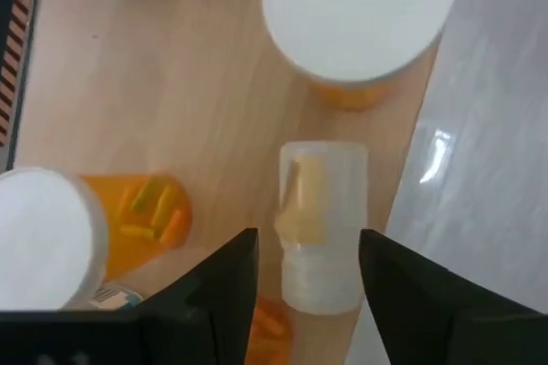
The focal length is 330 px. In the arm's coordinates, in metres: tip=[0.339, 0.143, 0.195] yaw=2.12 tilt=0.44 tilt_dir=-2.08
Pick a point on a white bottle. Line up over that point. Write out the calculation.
White bottle: pixel (320, 238)
Going straight down, the gripper lands at: (317, 235)
Error right in the picture ~ 0.000 m
Error up in the picture ~ -0.001 m
Picture right, in the arm's axes = (cos(yaw), sin(yaw)) = (cos(2.12), sin(2.12)) = (-0.522, 0.853)
Picture up, in the arm's axes = (-sin(yaw), cos(yaw)) = (-0.853, -0.522)
Move = error right * picture right + error up * picture up = 0.000 * (-0.522, 0.853) + (-0.001) * (-0.853, -0.522) = (0.001, 0.001) m
Target = tip + move = (0.339, 0.143) + (0.001, 0.001) = (0.340, 0.144) m
Length of the move = sqrt(0.001**2 + 0.001**2) = 0.001 m
Already lined up (within 0.02 m)? 0.001 < 0.02, so yes
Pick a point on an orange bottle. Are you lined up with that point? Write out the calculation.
Orange bottle: pixel (65, 238)
Going straight down, the gripper lands at: (317, 235)
Error right in the picture ~ -0.062 m
Error up in the picture ~ 0.005 m
Picture right, in the arm's axes = (cos(yaw), sin(yaw)) = (cos(2.12), sin(2.12)) = (-0.522, 0.853)
Picture up, in the arm's axes = (-sin(yaw), cos(yaw)) = (-0.853, -0.522)
Move = error right * picture right + error up * picture up = -0.062 * (-0.522, 0.853) + 0.005 * (-0.853, -0.522) = (0.028, -0.055) m
Target = tip + move = (0.339, 0.143) + (0.028, -0.055) = (0.367, 0.088) m
Length of the move = sqrt(0.028**2 + (-0.055)**2) = 0.062 m
Lined up (within 0.02 m)? 0.062 >= 0.02, so no
